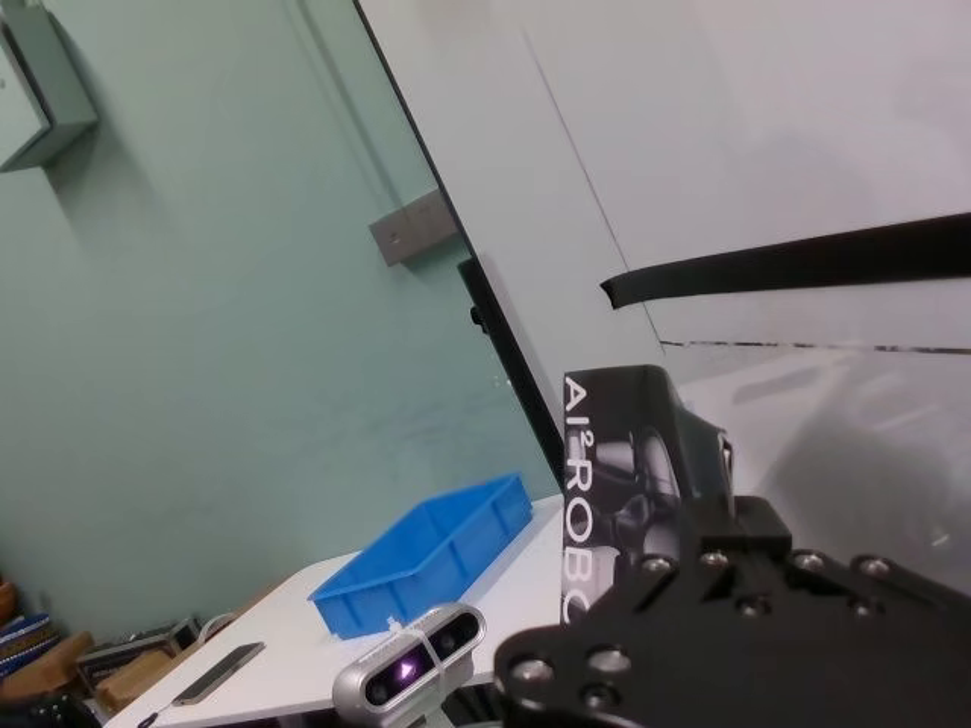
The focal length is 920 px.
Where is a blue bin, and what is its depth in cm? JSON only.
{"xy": [430, 534], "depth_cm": 169.3}
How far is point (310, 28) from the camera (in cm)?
156.8
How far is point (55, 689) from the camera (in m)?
2.389
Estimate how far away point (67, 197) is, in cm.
196.0
